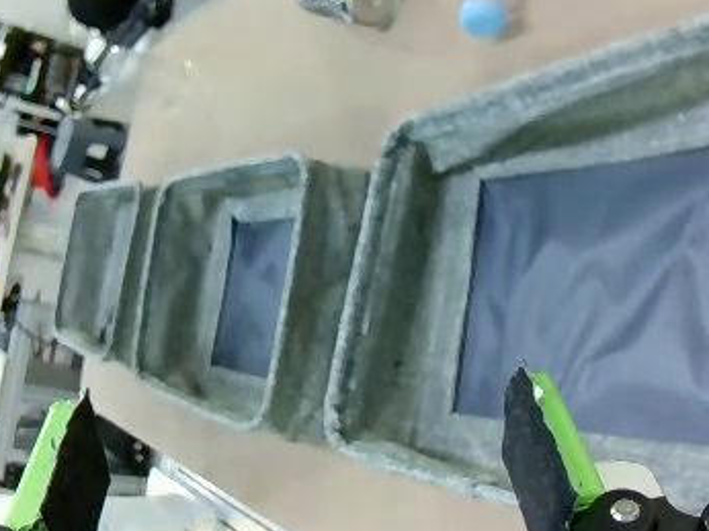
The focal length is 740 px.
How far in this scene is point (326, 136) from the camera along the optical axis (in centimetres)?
69.1

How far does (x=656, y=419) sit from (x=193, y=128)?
2.453ft

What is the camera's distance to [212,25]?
0.983m

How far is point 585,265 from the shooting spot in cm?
42.5

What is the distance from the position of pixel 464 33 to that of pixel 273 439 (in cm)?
38.8

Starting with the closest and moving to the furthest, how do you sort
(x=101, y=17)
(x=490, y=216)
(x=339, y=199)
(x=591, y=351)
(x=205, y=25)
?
1. (x=591, y=351)
2. (x=490, y=216)
3. (x=339, y=199)
4. (x=205, y=25)
5. (x=101, y=17)

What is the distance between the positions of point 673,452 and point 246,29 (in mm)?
722

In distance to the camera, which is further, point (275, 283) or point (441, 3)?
point (275, 283)

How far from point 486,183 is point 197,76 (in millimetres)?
614

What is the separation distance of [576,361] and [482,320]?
0.079m

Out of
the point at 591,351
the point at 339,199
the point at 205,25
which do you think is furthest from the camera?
the point at 205,25

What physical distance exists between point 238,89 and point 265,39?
7.2cm

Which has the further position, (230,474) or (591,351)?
(230,474)

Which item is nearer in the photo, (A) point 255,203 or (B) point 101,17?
(A) point 255,203

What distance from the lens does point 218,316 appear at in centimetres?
78.2

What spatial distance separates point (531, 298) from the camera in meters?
0.452

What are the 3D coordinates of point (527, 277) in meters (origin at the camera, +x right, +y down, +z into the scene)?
(0.108, 0.008, 0.458)

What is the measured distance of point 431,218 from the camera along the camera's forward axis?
0.517m

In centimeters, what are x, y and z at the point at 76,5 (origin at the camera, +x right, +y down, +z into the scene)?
(-69.9, -65.9, 172.8)

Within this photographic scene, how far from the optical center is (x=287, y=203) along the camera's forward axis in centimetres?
70.4

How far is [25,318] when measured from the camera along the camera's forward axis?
2257 mm

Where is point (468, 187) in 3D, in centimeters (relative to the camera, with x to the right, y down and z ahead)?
(7.8, -5.2, 50.5)

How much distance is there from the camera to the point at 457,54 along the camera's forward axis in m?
0.560
